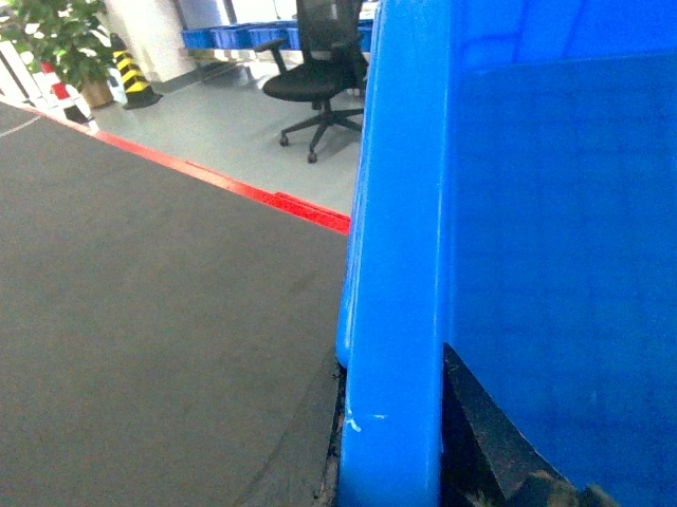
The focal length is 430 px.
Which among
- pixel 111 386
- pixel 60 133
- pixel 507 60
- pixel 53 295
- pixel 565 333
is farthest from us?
pixel 60 133

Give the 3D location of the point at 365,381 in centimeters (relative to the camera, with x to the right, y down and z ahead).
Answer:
(0.3, 2.0, 7.0)

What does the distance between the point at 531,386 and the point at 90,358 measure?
46.0 cm

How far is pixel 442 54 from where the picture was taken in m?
0.087

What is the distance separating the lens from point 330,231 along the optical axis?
1.917ft

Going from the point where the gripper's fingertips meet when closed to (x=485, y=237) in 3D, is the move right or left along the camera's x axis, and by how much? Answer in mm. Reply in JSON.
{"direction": "right", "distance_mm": 65}

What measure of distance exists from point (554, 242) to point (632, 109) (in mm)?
89

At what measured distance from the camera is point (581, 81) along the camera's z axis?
0.816ft

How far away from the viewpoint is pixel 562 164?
0.235m

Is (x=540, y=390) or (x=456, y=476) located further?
(x=540, y=390)

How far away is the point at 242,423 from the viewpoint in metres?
0.380

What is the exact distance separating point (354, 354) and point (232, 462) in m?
0.336

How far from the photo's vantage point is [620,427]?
205 millimetres

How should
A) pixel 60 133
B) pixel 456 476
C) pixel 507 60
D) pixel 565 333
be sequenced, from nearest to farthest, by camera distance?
pixel 456 476
pixel 565 333
pixel 507 60
pixel 60 133

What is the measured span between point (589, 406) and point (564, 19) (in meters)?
0.209

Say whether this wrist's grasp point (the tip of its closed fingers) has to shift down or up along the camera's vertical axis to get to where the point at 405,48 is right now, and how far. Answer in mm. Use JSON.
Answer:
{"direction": "up", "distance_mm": 68}

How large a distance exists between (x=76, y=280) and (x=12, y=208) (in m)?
0.370

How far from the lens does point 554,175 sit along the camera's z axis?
235 mm

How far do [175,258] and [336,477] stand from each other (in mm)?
588

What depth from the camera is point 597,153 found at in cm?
23.2

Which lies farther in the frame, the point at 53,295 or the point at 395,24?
the point at 53,295

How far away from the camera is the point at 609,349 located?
0.217 metres

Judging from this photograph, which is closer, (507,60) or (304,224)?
(507,60)

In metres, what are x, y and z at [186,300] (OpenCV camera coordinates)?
(-0.200, 0.047, 0.523)

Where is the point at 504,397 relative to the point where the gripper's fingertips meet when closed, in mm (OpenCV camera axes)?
(63, 41, 98)

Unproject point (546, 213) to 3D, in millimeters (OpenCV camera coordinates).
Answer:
(107, -26, 231)

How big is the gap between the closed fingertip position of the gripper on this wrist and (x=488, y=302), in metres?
0.133
